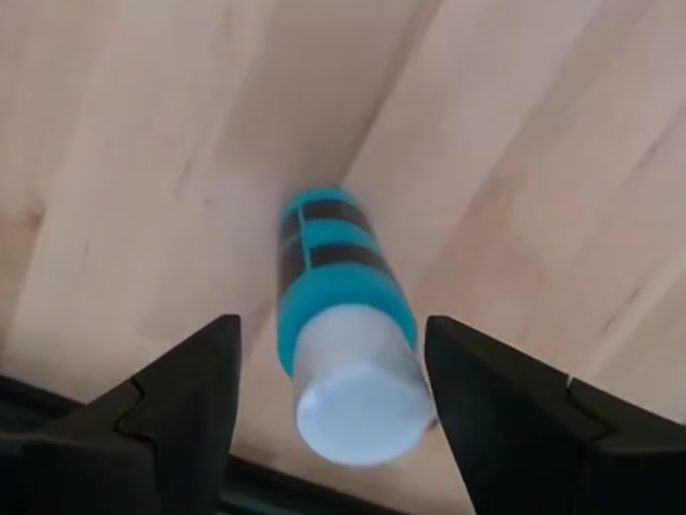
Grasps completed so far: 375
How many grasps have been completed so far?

So far, 375 grasps have been completed.

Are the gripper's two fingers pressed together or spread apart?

The gripper's two fingers are spread apart.

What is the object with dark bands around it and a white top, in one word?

Bottle

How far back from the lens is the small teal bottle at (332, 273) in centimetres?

About 13.0 cm.

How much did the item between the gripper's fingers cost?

Can't tell from the photo

